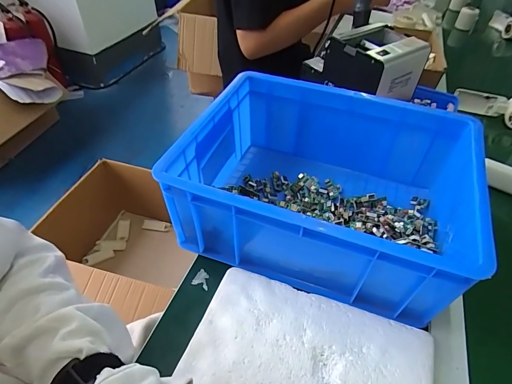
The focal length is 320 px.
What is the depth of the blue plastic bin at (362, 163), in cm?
41.6
